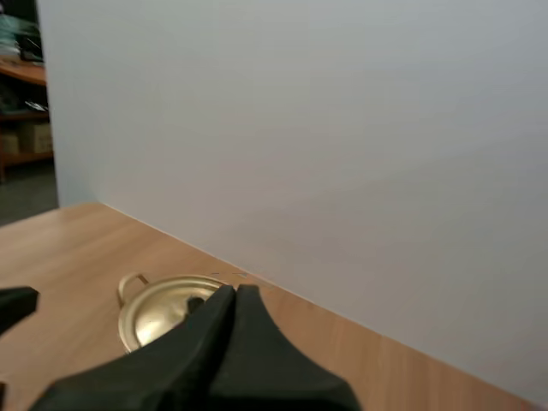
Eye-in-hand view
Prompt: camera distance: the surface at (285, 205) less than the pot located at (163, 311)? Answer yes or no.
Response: No

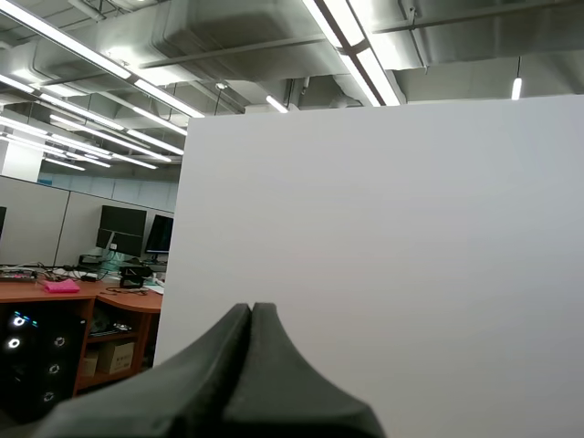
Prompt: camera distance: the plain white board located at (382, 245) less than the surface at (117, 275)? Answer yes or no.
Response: Yes

